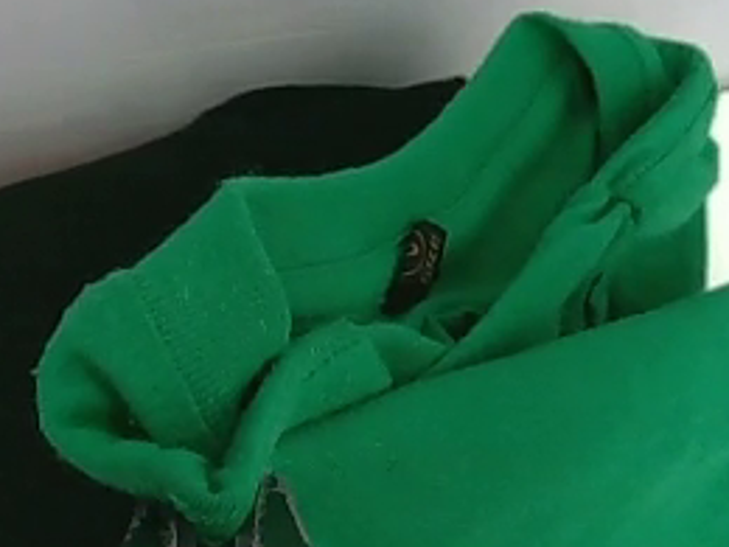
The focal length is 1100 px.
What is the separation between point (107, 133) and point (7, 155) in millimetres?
33

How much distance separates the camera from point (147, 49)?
0.305 m

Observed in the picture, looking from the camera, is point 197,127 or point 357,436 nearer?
point 357,436

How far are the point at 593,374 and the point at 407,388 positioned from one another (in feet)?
0.095

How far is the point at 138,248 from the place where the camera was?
1.054ft

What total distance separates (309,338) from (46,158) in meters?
0.236

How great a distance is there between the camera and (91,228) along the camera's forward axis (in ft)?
1.052

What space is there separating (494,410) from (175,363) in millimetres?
51

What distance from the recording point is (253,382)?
5.40 inches

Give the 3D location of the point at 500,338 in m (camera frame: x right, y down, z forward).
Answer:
(0.020, 0.010, 0.167)

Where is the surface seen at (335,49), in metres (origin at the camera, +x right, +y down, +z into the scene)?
(-0.010, -0.065, 0.331)

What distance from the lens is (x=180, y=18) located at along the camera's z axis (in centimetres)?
29.4

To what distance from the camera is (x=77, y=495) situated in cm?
30.6

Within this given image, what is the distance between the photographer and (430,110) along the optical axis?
0.342 meters

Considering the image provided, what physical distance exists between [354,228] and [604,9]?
20.8cm

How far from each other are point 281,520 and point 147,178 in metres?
0.219

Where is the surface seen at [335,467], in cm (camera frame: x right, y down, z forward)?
(-0.4, 2.6, 14.8)

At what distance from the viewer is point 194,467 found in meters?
0.122

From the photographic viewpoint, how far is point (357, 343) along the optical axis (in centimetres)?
15.2
